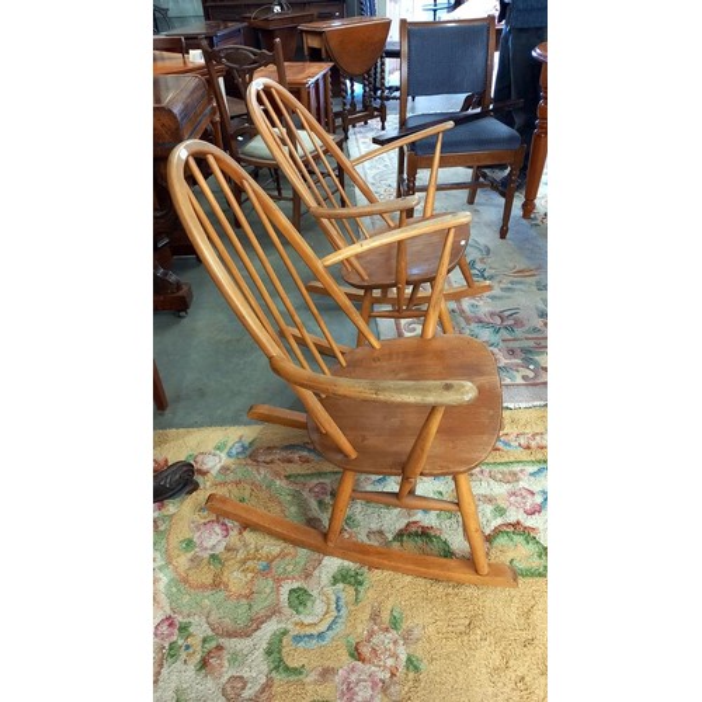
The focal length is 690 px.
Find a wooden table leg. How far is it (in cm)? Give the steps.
Location: (538, 138)
Opposite edges: (528, 218), (545, 44)
Size in pixels = sqrt((545 - 528)^2 + (218 - 44)^2) = 175 px
Physical size ≈ 72.4 cm
Depth = focal length * physical size / size in pixels = 690 * 72.4 / 175 = 285.5 cm
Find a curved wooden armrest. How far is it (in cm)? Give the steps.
Location: (378, 386)
Opposite edges: (273, 371), (475, 398)
Size in pixels = sqrt((475 - 273)^2 + (398 - 371)^2) = 204 px
Physical size ≈ 37.6 cm
Depth = focal length * physical size / size in pixels = 690 * 37.6 / 204 = 127.2 cm
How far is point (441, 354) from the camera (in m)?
1.65
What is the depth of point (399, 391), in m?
1.26
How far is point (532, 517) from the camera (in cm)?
172.5
